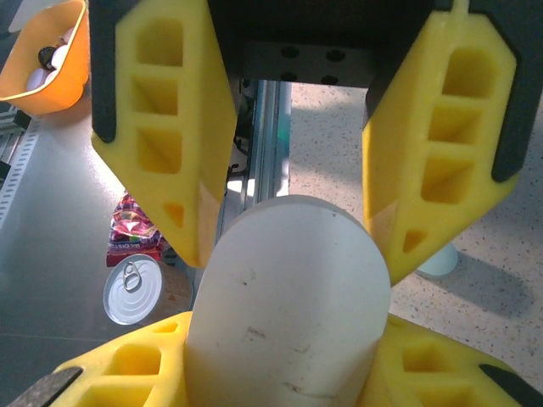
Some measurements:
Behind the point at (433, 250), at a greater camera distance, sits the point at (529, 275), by 9.1 in.
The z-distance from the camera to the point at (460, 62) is 2.8 in.
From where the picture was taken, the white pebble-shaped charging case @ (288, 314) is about 2.6 in away.
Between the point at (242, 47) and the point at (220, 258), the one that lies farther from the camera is the point at (242, 47).
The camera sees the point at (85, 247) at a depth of 19.2 in.
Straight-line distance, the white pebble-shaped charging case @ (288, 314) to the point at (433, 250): 1.4 in.
